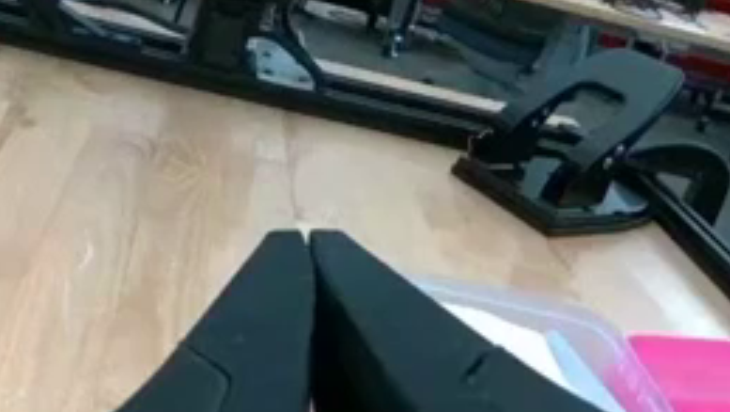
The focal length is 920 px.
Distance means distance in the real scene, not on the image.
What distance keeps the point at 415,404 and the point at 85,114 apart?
0.592 m

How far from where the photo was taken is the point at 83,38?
2.332 ft

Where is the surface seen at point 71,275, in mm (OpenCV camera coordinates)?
(-144, 34, 436)

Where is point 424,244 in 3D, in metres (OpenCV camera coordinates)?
(0.034, 0.023, 0.595)

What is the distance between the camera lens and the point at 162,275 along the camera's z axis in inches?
18.23

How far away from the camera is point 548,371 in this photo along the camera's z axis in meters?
0.453

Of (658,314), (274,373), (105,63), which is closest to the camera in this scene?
(274,373)

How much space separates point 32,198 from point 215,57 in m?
0.284

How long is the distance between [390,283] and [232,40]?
26.47 inches

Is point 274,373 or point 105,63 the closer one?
point 274,373

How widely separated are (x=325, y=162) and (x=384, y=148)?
80 millimetres

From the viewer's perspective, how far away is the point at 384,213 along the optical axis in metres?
0.623

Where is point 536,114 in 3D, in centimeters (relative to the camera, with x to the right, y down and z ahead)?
(12.7, -7.2, 72.4)

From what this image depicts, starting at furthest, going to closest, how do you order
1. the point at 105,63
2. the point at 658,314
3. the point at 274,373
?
the point at 105,63, the point at 658,314, the point at 274,373

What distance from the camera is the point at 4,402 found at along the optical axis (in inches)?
13.50

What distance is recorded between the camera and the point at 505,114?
728 mm

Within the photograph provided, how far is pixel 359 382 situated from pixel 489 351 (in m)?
0.011

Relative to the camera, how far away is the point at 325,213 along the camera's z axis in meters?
0.593

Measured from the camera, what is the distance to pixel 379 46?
4.251 m

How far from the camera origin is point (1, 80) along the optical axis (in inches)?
24.94

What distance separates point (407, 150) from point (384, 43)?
142.52 inches

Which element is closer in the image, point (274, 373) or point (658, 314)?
point (274, 373)
